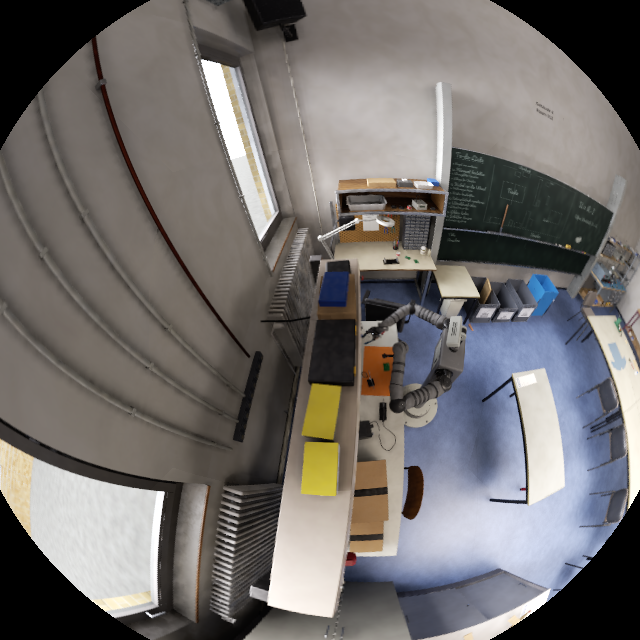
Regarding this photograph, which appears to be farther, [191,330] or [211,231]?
[211,231]

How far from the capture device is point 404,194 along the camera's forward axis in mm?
2296

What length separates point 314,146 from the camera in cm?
200.1

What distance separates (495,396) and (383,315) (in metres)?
1.895

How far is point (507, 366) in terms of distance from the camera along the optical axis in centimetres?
222.3

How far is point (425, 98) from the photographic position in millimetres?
1290

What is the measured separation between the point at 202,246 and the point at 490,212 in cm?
321.6

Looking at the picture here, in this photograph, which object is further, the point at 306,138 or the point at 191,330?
the point at 306,138

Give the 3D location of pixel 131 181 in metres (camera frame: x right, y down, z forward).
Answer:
(-0.773, -0.568, 0.523)

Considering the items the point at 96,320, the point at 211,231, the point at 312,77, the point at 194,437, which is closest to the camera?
the point at 96,320

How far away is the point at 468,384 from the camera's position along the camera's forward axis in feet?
7.359

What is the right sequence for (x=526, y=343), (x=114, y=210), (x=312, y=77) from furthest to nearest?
(x=526, y=343) > (x=312, y=77) > (x=114, y=210)

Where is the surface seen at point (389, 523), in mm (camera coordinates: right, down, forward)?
(491, 1438, 1008)

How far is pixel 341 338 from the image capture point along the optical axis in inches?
40.02

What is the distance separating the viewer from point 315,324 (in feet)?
3.821

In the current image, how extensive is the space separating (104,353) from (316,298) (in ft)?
3.650

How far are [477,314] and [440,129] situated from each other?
2498mm

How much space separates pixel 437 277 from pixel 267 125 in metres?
2.900

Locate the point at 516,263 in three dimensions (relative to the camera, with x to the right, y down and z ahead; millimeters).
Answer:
(3353, -964, 2566)

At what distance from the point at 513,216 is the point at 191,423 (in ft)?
13.148

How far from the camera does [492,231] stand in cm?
217.0

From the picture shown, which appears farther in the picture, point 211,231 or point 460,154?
point 460,154

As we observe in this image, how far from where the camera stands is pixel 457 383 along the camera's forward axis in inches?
90.20
